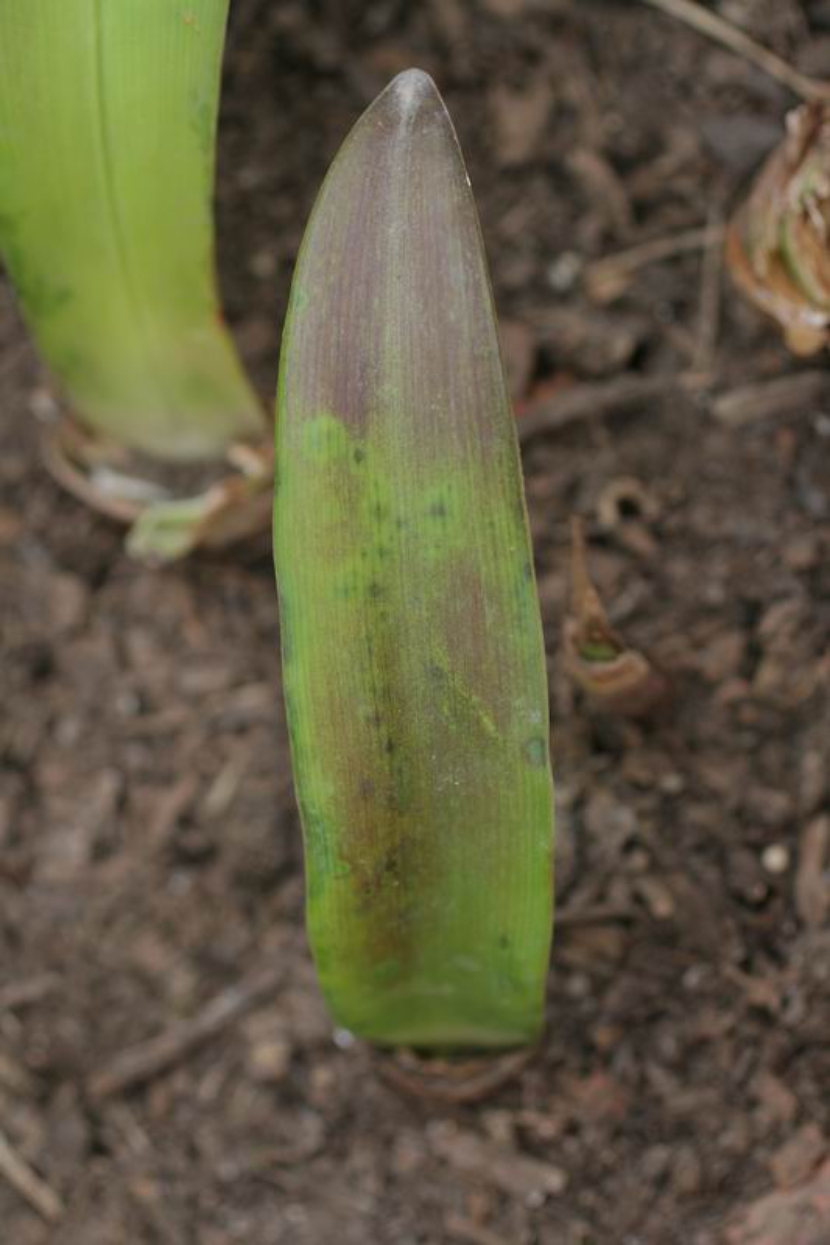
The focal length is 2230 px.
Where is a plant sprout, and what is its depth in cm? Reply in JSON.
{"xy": [415, 607], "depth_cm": 22.1}
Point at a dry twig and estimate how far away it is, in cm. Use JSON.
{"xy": [184, 1035], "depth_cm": 29.4}
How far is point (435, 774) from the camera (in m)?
0.23
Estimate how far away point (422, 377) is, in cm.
21.5
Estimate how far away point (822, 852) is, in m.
0.28
